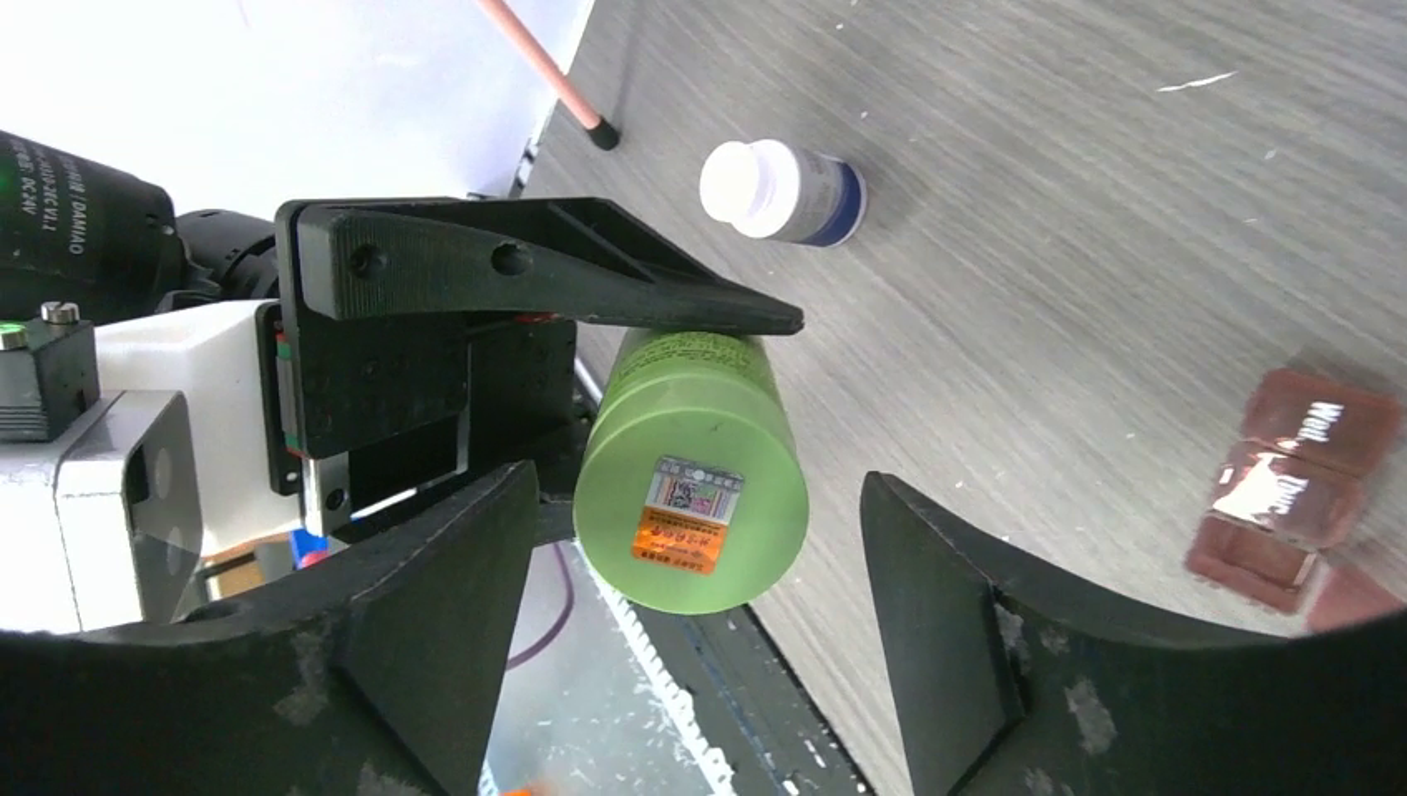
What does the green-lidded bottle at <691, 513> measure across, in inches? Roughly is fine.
2 in
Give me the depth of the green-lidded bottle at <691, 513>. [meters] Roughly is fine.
0.15 m
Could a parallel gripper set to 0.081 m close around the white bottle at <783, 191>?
yes
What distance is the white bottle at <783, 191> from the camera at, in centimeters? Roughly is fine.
36 cm
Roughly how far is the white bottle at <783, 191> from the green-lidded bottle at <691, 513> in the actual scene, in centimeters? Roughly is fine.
25 cm
